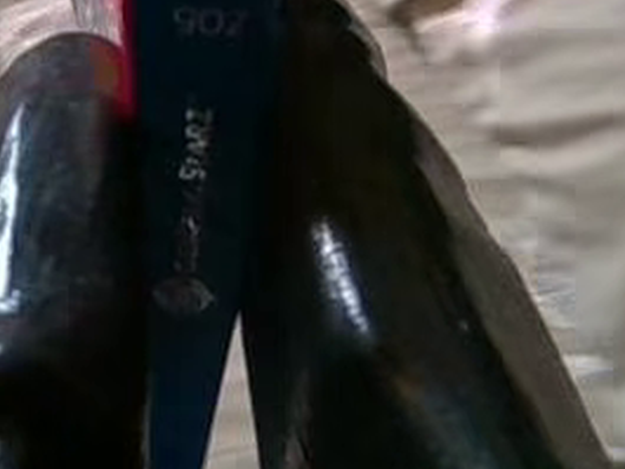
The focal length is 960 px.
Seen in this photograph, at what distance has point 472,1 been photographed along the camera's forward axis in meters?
0.48

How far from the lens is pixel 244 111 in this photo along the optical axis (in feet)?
0.24

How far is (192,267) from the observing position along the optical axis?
8.1 centimetres

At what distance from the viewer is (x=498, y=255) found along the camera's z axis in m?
0.07

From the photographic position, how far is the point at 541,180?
0.44 m

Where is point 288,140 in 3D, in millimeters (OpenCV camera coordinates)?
(-2, -7, 72)

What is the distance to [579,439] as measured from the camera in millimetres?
76

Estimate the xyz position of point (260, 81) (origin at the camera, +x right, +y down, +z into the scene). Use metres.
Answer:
(-0.004, -0.012, 0.071)

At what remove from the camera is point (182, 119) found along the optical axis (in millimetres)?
71

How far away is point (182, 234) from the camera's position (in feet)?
0.26

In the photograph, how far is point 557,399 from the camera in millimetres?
76
